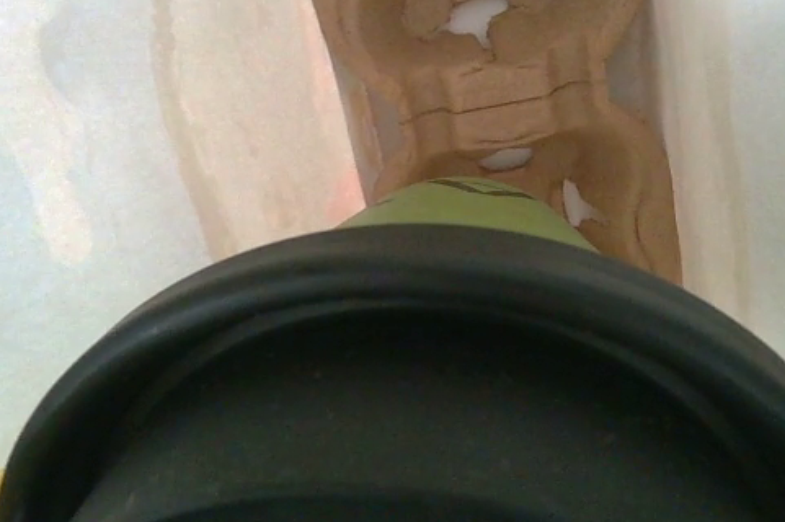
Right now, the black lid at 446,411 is 4.8 centimetres from the gripper tips.
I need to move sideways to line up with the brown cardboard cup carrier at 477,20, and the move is 1.5 centimetres right.
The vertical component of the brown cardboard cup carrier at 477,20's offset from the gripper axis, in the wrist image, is 5.1 centimetres up.
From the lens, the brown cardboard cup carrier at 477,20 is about 15.1 centimetres away.
